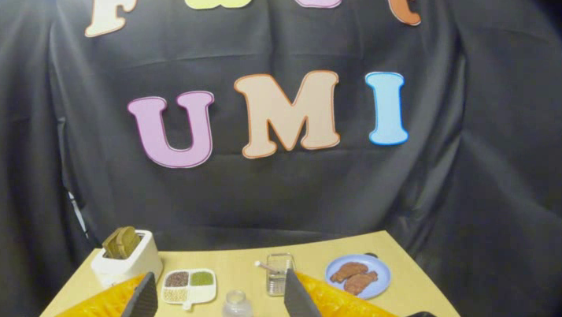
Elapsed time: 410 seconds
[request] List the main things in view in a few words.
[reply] Table, white container with brown slices, divided dish, clear containers, blue plate with food, letters, black cloth, gripper
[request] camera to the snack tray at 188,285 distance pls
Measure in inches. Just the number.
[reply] 23.1
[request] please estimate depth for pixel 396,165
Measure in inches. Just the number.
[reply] 38.2
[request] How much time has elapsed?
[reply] 410 seconds have elapsed.
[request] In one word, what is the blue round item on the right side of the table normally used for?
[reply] Serving
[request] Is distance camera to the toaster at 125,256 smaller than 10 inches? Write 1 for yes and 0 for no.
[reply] 0
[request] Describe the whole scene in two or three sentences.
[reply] A pale yellow table stands in front of a black cloth backdrop decorated with large colourful letters. On the table are a white toaster-like container with brown slices sticking out, a white divided dish, a couple of clear containers and a blue plate with brown pieces of food. Parts of an orange and black gripper show at the bottom of the view.
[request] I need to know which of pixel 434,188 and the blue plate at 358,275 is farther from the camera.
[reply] pixel 434,188
